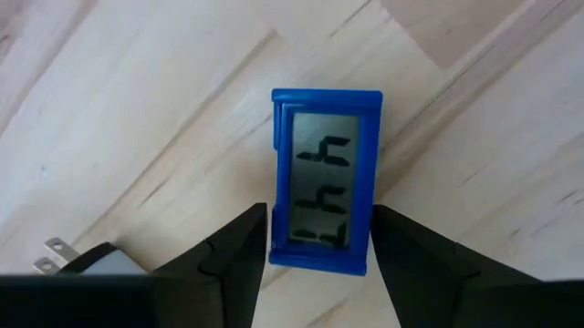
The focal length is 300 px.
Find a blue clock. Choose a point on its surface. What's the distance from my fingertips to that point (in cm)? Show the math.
Where the fingertips would meet: pixel (321, 216), depth ≈ 10.9 cm
Blue clock: pixel (327, 119), depth ≈ 9.5 cm
Ahead = object depth - fingertip depth = 9.5 - 10.9 = -1.4 cm
Right of the fingertips ≈ 0.0 cm
Down from the fingertips ≈ -3.3 cm
Straight-line distance = √(ahead² + right² + down²) = √((-1.4)² + 0.0² + (-3.3)²) = 3.6 cm
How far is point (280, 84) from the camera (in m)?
0.109
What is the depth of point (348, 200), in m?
0.099
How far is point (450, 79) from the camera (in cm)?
9.8
